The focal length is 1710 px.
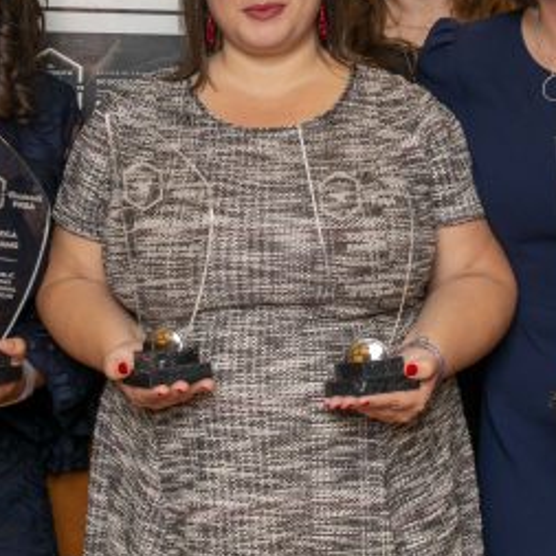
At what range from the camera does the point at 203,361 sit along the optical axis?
7.49 ft

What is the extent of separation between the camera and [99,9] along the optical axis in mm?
2903

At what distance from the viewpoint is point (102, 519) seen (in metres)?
2.46

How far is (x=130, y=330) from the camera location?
2.38 metres

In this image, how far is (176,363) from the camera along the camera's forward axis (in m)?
2.19

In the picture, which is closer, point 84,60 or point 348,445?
point 348,445

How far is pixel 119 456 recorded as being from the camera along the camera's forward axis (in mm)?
2416

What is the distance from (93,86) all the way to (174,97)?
47 centimetres

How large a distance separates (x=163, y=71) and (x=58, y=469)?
0.63 metres

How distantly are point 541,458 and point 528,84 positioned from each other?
0.55m

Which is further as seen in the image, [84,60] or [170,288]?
[84,60]

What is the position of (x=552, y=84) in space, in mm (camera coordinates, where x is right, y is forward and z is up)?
(407, 2514, 286)

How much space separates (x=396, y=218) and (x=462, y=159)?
169 millimetres

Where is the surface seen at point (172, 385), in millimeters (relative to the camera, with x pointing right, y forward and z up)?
(-134, 2178, -136)

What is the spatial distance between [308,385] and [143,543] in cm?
31

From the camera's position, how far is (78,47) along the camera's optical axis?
2898 millimetres

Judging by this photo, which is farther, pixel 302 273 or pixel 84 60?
pixel 84 60

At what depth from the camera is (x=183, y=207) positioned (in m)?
2.33

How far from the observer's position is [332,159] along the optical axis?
2353 mm

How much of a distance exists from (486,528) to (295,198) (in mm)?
603

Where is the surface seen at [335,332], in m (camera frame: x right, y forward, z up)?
(0.08, 2.32, -0.07)
